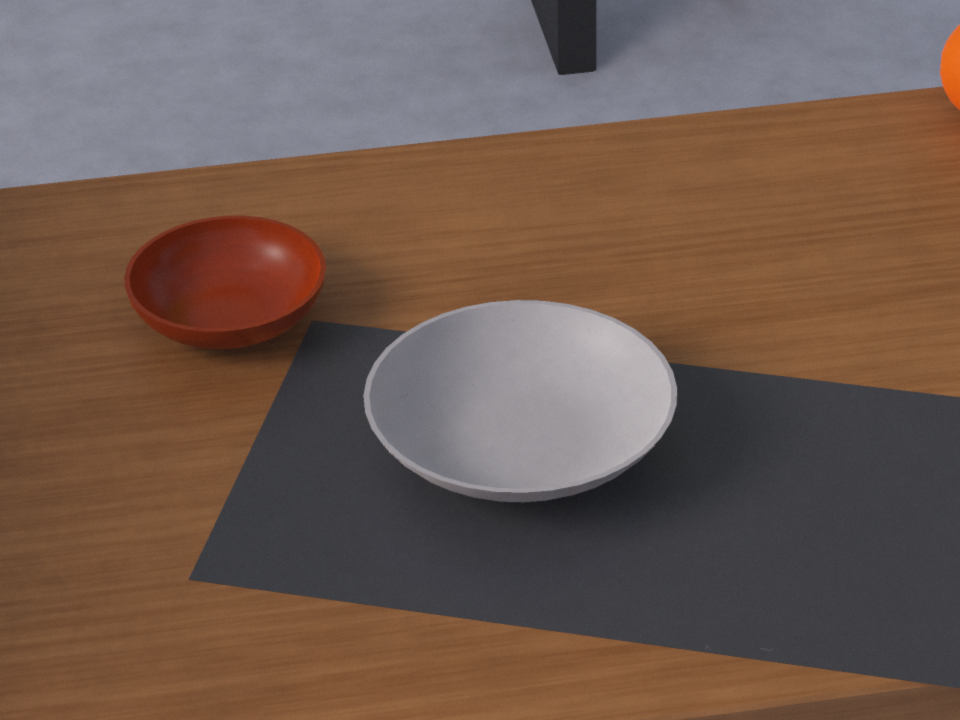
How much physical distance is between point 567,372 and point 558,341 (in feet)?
0.061

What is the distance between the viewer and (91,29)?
3549 mm

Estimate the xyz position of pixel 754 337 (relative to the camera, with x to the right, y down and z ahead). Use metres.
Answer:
(0.152, -0.012, 1.431)

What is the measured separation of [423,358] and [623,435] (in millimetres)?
119

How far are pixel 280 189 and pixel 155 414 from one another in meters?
0.224

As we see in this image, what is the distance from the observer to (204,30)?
3.539 meters

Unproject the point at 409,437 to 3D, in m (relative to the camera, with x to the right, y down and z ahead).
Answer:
(-0.037, 0.040, 1.349)

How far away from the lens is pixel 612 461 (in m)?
1.333

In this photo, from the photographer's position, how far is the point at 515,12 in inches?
140.06

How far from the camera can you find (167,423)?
54.45 inches

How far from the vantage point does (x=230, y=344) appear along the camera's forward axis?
1.406m

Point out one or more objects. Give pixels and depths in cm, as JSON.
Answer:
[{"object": "bowl", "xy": [225, 281], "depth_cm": 147.9}]

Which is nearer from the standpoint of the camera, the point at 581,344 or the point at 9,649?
the point at 9,649

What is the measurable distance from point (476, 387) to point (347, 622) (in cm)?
18.8

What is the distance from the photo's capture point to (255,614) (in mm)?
1261

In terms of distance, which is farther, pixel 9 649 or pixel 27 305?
pixel 27 305

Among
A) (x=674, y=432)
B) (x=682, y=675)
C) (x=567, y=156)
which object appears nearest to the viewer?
(x=682, y=675)

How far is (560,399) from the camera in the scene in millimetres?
1384
